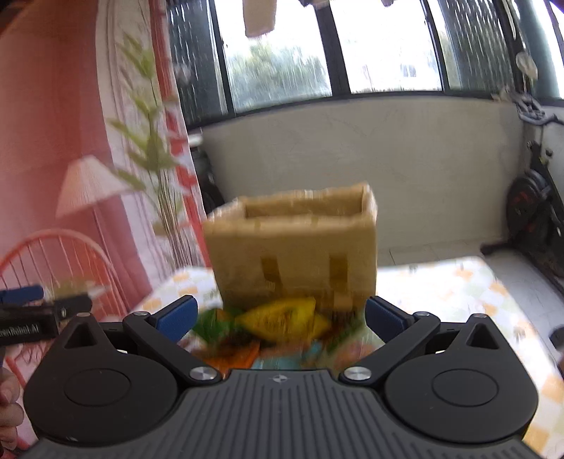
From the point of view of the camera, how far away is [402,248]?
1.64 m

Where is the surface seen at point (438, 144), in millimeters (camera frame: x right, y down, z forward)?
(958, -551, 1333)

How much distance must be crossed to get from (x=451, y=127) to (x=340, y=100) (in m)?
0.72

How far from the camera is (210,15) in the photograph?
1332 millimetres

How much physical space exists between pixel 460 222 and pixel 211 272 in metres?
1.60

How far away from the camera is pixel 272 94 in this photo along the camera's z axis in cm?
154.1

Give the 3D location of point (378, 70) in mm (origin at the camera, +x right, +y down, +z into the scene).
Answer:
(615, -1043, 1357)

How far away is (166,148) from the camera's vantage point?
82.0 centimetres

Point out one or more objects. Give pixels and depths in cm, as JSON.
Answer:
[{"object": "box", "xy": [296, 247], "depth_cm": 40.3}]

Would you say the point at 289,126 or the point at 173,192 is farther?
the point at 289,126

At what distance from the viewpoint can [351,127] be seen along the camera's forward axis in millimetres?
1408

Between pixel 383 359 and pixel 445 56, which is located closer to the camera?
pixel 383 359

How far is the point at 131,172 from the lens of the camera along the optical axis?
2.227 feet

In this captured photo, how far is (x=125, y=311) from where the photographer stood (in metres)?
0.64

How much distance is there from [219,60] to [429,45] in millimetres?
1429

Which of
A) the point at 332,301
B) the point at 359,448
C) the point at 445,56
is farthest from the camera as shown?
the point at 445,56

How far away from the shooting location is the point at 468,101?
3.859ft

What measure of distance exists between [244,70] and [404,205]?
1.36 metres
